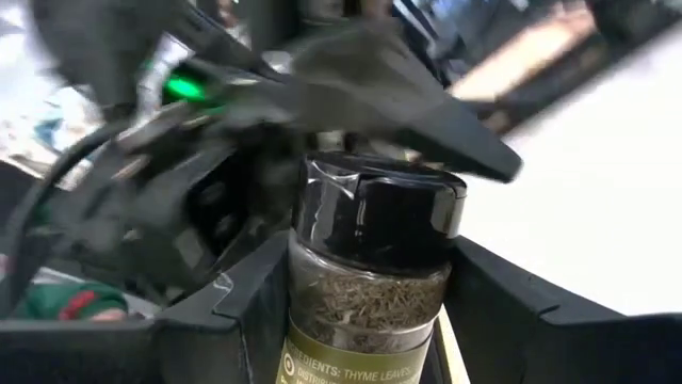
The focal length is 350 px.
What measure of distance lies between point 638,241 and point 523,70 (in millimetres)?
308

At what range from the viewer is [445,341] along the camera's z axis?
0.42 meters

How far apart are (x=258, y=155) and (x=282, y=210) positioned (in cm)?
2.9

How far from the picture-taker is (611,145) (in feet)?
1.26

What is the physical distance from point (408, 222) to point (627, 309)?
0.34m

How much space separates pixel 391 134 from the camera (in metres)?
0.11

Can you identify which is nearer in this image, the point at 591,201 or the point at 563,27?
the point at 591,201

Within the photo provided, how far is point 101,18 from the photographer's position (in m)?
0.15

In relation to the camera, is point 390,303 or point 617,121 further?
point 617,121

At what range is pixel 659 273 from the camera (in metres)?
0.30

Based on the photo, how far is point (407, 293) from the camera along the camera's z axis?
0.08 metres

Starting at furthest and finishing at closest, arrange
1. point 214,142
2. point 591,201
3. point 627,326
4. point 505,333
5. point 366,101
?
point 591,201
point 214,142
point 366,101
point 505,333
point 627,326

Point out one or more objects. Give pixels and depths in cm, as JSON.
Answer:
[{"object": "black-lidded thyme jar", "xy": [371, 267], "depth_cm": 8.3}]

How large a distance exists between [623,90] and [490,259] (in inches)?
17.89

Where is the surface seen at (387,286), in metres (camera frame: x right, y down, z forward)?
(0.012, 0.022, 0.083)

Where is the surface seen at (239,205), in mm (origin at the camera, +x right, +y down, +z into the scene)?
(-46, 6, 161)

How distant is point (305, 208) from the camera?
89mm

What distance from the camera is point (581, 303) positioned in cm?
6.5
